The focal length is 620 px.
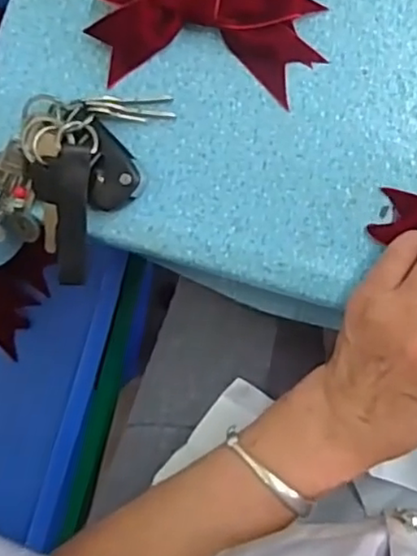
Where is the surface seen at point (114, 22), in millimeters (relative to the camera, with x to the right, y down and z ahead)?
(-59, -159, 375)

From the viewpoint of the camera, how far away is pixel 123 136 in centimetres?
39.7

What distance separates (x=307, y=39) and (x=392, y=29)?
0.055m

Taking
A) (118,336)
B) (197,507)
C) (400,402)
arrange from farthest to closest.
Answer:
(118,336) > (197,507) > (400,402)

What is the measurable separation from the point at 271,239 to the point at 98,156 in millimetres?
117

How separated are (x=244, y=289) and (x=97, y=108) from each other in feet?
0.577

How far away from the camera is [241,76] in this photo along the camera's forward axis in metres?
0.382

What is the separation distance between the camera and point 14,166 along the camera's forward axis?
404 millimetres

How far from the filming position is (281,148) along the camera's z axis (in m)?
0.382

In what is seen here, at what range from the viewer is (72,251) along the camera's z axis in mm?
415

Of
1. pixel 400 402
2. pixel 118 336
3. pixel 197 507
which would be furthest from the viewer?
pixel 118 336

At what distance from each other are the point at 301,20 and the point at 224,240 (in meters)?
0.149

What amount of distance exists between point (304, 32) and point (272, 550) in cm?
28.0

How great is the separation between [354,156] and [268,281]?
0.094 m

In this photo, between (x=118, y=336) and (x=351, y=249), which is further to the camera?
(x=118, y=336)

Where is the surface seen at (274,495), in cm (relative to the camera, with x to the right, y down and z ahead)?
(3.8, 11.2, 36.4)

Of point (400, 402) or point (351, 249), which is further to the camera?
point (351, 249)

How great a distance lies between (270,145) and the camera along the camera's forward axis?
0.384m

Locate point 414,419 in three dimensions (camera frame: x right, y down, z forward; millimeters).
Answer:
(109, 72, 337)

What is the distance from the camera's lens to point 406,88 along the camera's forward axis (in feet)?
1.194

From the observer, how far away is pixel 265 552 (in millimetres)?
298

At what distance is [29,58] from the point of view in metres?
0.407
